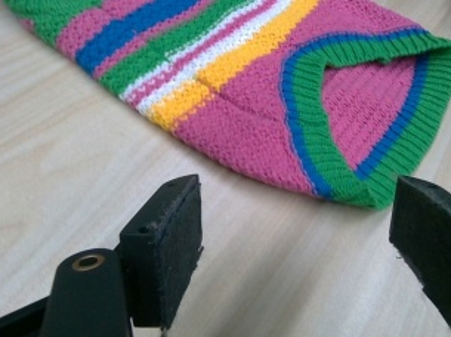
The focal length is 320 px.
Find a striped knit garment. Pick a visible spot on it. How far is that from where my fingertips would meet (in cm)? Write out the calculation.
Where the fingertips would meet: at (296, 198), depth ≈ 11.4 cm
Striped knit garment: at (300, 86), depth ≈ 17.0 cm
Forward = object depth − fingertip depth = 17.0 − 11.4 = 5.6 cm
Right of the fingertips ≈ 0.7 cm
Down from the fingertips ≈ -5.6 cm
Distance = √(forward² + right² + down²) = √(5.6² + 0.7² + (-5.6)²) = 8.0 cm
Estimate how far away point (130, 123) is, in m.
0.153
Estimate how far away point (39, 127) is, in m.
0.143
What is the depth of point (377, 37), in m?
0.200
